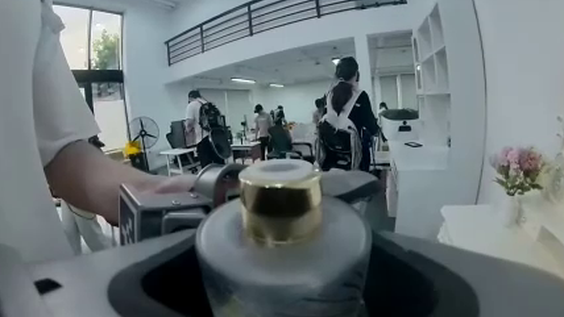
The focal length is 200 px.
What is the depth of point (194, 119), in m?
2.882
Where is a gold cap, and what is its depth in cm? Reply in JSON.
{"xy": [281, 191], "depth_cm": 7.3}
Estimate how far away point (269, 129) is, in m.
2.950
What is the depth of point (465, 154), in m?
1.031
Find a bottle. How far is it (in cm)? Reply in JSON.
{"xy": [283, 254], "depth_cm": 7.1}
